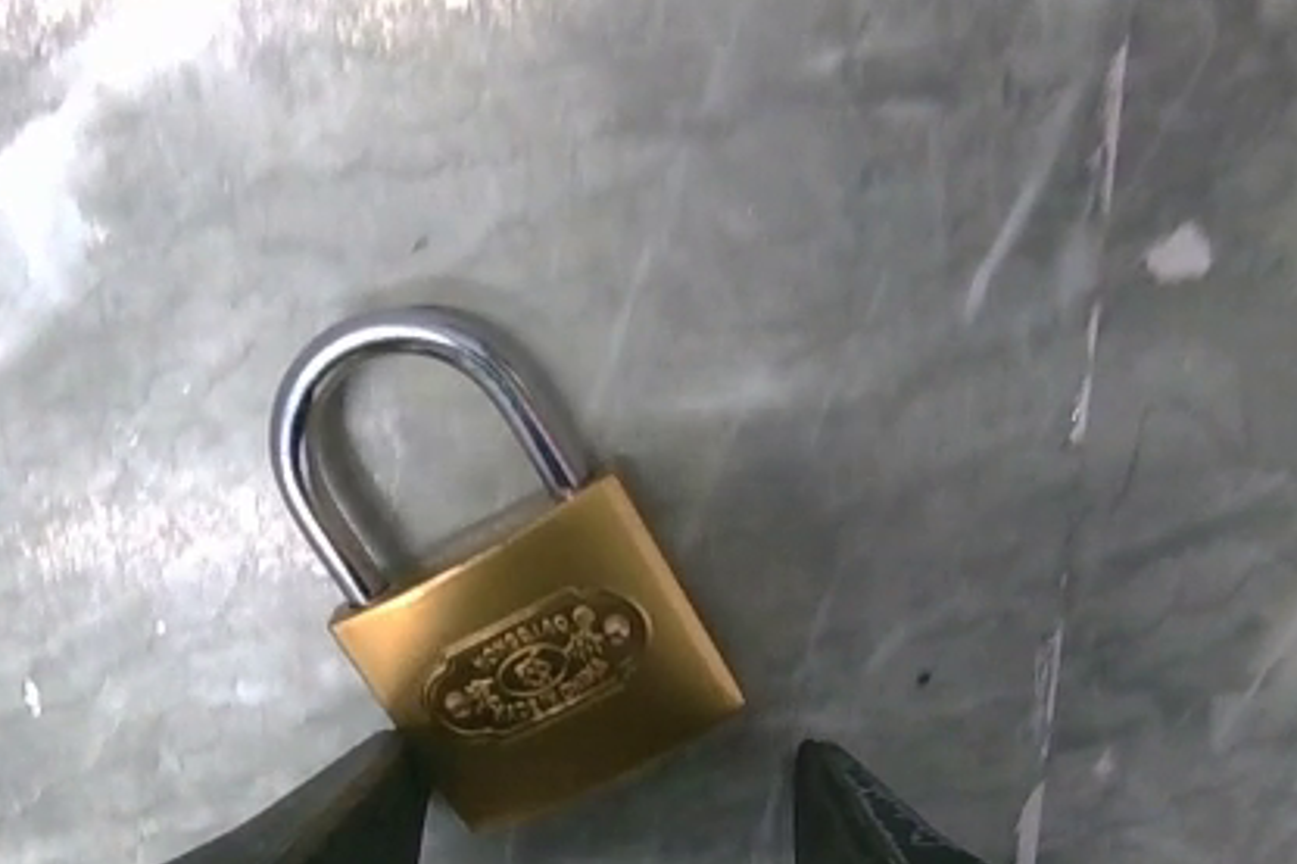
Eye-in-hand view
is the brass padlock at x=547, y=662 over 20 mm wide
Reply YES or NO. YES
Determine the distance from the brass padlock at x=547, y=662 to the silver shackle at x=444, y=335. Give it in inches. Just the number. 1.5
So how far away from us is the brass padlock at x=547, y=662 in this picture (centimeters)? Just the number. 14.0
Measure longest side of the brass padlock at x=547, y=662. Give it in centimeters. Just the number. 6.0
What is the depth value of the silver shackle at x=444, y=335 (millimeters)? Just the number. 132
